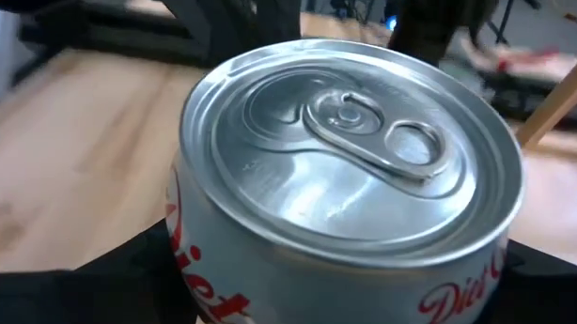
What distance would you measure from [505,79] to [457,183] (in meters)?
0.355

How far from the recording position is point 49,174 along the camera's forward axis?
0.211 metres

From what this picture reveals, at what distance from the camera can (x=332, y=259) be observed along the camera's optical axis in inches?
2.01

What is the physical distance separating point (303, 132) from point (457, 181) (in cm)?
3.5

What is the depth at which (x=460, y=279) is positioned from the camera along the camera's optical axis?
5.5 centimetres

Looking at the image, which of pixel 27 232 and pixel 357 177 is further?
pixel 27 232

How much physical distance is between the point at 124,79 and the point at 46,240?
0.571 ft

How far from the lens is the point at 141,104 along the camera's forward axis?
27.4 centimetres

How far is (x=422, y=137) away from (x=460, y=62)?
330mm

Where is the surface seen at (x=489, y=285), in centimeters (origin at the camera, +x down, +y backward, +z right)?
(2.5, -6.1, 4.0)

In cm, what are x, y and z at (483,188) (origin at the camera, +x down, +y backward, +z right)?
(0.6, -6.4, 4.1)

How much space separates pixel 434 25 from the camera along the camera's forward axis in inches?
10.23

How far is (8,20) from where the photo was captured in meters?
0.269

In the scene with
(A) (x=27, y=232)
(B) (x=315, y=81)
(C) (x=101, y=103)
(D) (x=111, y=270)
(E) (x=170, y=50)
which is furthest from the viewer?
(E) (x=170, y=50)

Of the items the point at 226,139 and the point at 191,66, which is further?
the point at 191,66

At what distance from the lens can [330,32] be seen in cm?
40.9

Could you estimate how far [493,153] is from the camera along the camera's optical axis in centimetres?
6.9

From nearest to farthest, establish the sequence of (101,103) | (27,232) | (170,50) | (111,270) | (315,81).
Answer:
(111,270) < (315,81) < (27,232) < (101,103) < (170,50)

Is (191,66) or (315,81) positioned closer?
(315,81)

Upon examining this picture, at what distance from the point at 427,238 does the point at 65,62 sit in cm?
37.2

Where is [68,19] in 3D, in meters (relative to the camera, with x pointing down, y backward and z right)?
(-0.147, -0.308, -0.227)

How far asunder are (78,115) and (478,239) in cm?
29.6

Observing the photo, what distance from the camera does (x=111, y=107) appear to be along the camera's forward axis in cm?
26.6
